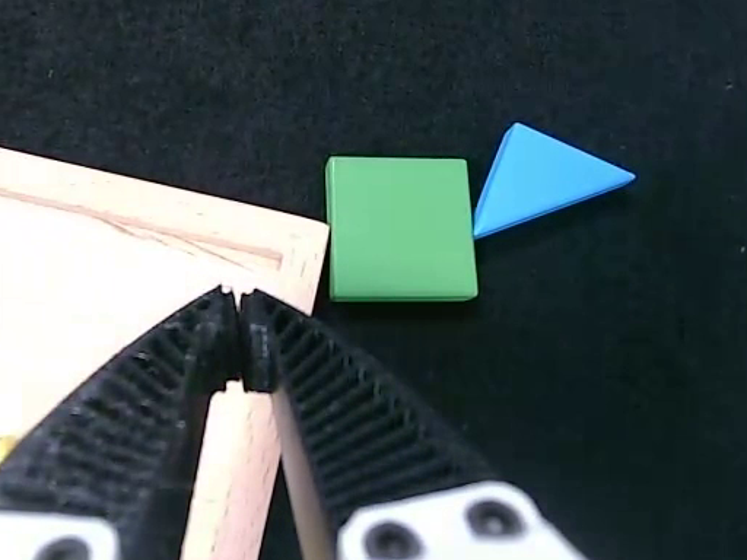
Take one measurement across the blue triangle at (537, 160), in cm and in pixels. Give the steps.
Physical size ≈ 2.4 cm
Edge pixels: (525, 125), (556, 210)
Apparent size = sqrt((556 - 525)^2 + (210 - 125)^2) = 90 px
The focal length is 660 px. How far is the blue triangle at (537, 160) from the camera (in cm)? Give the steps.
Depth = focal length * physical size / apparent size = 660 * 2.4 / 90 = 17.6 cm
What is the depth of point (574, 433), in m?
0.162
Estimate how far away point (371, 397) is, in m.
0.100
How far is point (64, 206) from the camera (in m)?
0.161
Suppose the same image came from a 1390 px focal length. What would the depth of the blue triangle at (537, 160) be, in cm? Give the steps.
Depth = focal length * physical size / apparent size = 1390 * 2.4 / 90 = 37.1 cm
